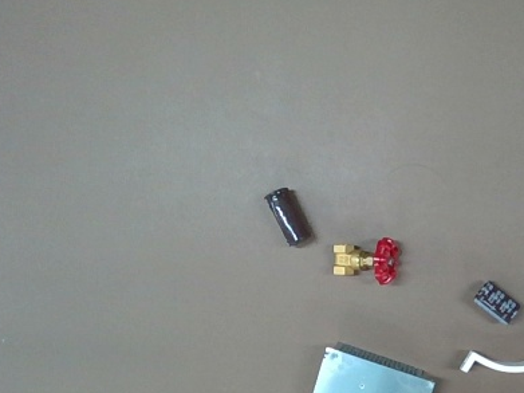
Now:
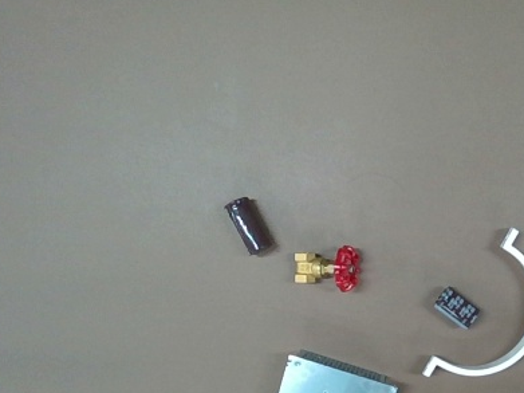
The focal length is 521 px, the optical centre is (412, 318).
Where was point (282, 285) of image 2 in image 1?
[320, 276]
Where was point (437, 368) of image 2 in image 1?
[475, 363]
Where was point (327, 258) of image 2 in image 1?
[366, 250]
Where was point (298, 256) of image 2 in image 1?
[337, 248]
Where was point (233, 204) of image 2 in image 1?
[273, 195]
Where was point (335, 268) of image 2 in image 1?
[374, 261]
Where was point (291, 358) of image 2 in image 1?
[328, 351]
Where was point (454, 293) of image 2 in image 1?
[495, 287]
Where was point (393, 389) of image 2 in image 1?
[430, 384]
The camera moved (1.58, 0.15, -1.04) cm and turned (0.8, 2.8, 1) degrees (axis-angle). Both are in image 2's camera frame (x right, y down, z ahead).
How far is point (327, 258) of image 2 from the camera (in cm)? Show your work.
In image 1: (366, 250)
Lens distortion: small
Without the rotation = (366, 250) rotated by (-0.8, -2.8, -1) degrees = (339, 258)
Shift in x = 339 - 327 = 12 px
Pixels from centre = 339 - 412 = -73 px
Depth = (focal length × move right - pixels from centre × move ahead) / shift = (521 × 1.58 - (-73) × (-1.04)) / 12 = (823.18 - 75.92) / 12 = 747.26 / 12 = 62.3 cm
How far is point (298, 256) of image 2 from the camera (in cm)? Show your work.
In image 1: (337, 248)
Lens distortion: small
Without the rotation = (337, 248) rotated by (-0.8, -2.8, -1) degrees = (310, 256)
Shift in x = 310 - 298 = 12 px
Pixels from centre = 310 - 412 = -102 px
Depth = (focal length × move right - pixels from centre × move ahead) / shift = (521 × 1.58 - (-102) × (-1.04)) / 12 = (823.18 - 106.08) / 12 = 717.1 / 12 = 59.8 cm
